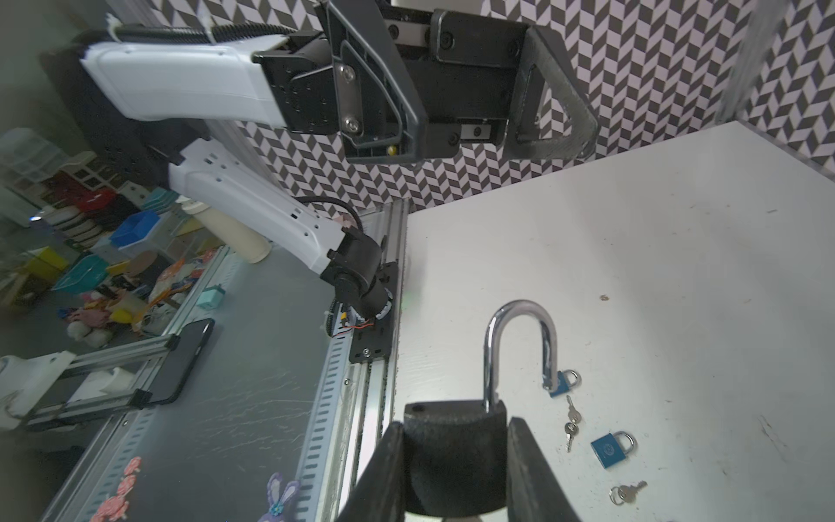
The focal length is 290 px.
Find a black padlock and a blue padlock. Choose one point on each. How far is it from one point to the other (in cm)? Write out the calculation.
Black padlock: at (453, 432), depth ≈ 8.4 cm
Blue padlock: at (607, 448), depth ≈ 30.9 cm
Difference across the image ≈ 20.8 cm
Depth difference = 30.9 - 8.4 = 22.5 cm
Distance = √(difference across the image² + depth difference²) = √(20.8² + 22.5²) = 30.6 cm
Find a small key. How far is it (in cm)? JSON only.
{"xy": [572, 430], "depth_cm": 33.5}
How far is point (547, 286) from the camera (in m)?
0.462
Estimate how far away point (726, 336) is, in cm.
35.3
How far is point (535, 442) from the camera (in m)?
0.078
